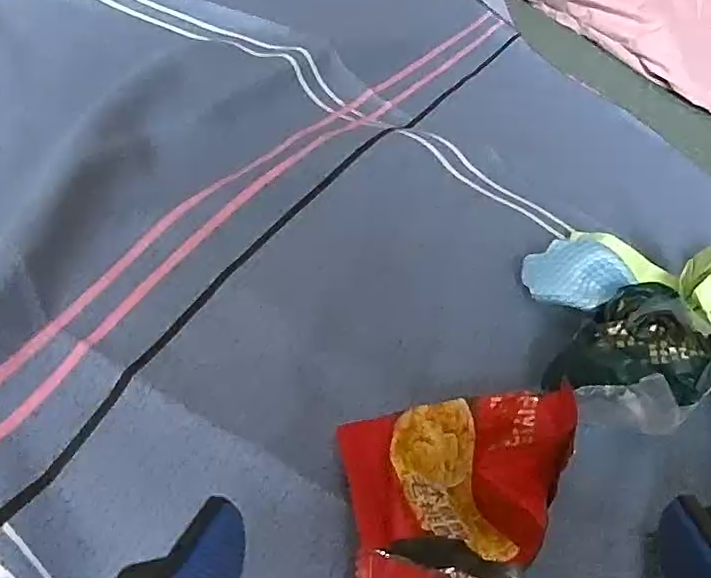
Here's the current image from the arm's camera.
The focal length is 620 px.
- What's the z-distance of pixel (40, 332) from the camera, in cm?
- About 19.4 cm.
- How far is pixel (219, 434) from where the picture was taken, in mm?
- About 192 mm.
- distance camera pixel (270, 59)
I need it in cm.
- About 35.8 cm.
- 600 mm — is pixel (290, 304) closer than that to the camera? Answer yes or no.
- Yes.
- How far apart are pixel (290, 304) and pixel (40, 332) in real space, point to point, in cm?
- About 9.7 cm.
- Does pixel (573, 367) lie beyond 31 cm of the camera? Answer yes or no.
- No.
